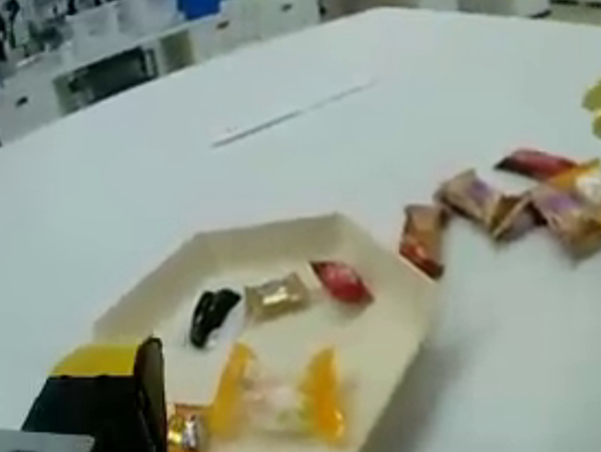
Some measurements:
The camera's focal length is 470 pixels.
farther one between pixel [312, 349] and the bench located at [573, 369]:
pixel [312, 349]
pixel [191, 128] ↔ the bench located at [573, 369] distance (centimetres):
61
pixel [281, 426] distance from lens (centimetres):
22
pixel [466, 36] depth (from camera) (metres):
0.82
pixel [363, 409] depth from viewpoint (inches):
9
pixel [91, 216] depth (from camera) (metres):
0.51
